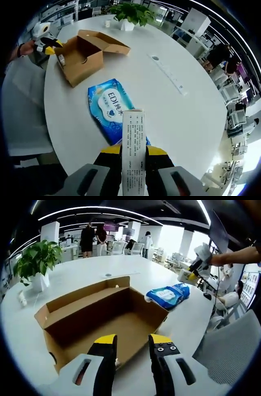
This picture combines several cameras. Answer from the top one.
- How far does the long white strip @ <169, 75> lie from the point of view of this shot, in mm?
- 393 millimeters
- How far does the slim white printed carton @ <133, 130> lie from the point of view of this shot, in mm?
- 95 millimeters
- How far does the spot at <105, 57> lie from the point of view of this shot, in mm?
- 353 millimeters
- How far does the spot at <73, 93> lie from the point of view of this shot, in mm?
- 258 millimeters
